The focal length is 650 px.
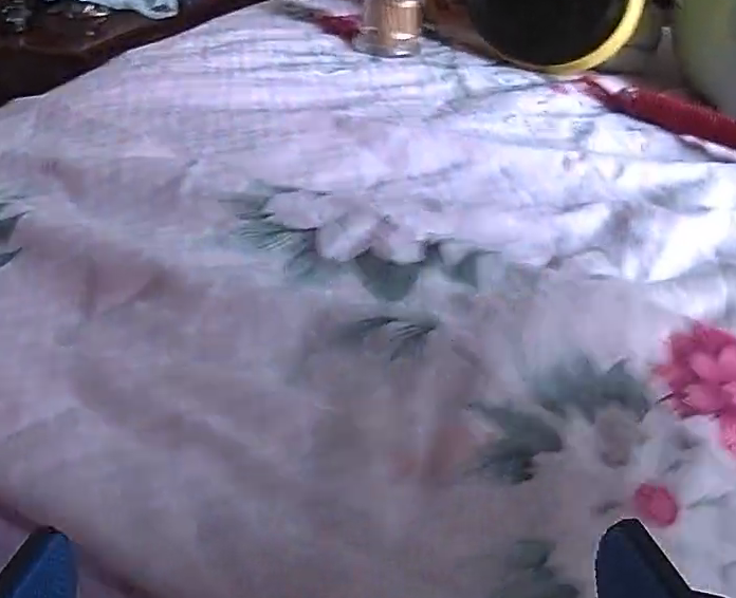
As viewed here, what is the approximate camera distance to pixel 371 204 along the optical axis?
0.950 ft

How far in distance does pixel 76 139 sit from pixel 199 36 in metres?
0.198

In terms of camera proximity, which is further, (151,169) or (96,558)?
(151,169)

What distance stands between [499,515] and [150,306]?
135 millimetres

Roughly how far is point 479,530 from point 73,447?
11.8cm

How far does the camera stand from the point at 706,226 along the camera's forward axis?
1.059 ft

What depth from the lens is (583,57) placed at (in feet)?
1.521

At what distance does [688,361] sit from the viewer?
0.769 ft

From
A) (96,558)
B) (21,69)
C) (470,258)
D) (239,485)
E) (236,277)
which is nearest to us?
(96,558)

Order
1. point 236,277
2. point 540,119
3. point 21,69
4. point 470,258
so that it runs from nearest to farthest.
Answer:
point 236,277 → point 470,258 → point 540,119 → point 21,69

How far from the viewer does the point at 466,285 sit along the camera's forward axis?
0.253 m

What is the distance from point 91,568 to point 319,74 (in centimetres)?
34.8

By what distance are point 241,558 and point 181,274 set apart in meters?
0.116

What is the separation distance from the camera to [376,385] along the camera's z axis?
20.7 cm

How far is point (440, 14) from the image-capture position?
539 millimetres

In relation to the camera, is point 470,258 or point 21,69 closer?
point 470,258

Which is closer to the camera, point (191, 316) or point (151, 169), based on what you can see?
point (191, 316)

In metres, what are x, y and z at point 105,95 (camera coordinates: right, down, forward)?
(-0.149, -0.120, 0.340)

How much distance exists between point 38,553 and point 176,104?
0.298 metres

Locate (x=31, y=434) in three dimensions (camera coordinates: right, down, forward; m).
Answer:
(-0.098, 0.039, 0.169)

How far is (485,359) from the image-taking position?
223 mm

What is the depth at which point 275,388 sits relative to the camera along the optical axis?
0.657 feet

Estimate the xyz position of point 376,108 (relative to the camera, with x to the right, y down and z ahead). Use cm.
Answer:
(0.6, -11.5, 38.1)
